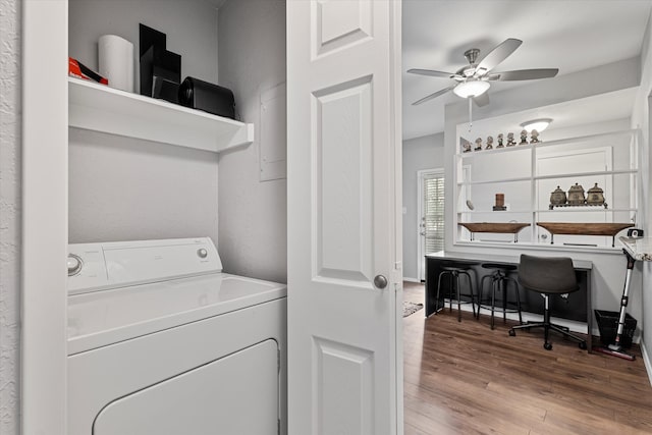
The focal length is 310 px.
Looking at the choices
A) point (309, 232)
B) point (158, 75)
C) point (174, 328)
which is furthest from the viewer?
point (158, 75)

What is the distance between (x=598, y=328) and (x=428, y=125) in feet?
11.6

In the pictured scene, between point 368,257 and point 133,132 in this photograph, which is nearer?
point 368,257

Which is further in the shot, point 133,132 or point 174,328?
point 133,132

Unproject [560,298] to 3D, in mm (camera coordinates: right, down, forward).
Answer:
(2561, 889, 3406)

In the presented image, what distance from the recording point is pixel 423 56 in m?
3.02

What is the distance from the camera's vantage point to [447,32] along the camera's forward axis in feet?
8.54

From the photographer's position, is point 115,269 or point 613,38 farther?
point 613,38

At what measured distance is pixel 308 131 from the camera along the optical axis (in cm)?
116

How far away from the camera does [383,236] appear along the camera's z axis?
0.99 meters

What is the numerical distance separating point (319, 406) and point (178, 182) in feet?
4.13

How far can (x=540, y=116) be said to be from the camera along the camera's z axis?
4023 mm

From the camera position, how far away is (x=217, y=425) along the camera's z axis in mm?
1035

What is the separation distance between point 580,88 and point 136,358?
14.5 feet

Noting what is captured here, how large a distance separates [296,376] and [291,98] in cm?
107

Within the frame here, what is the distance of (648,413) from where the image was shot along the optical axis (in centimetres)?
186

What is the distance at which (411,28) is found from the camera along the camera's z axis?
8.37 ft

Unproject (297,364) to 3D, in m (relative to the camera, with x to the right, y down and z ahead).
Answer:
(-0.11, 0.56, 1.18)

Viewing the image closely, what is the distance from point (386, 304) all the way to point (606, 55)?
12.0 ft

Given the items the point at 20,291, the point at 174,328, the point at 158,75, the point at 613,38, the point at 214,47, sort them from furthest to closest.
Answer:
the point at 613,38 > the point at 214,47 > the point at 158,75 > the point at 174,328 > the point at 20,291

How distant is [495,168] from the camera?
5.18 m

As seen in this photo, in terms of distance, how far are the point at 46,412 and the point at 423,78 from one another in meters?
3.81

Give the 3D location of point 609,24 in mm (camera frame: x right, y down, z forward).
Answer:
(2293, -1556, 2523)
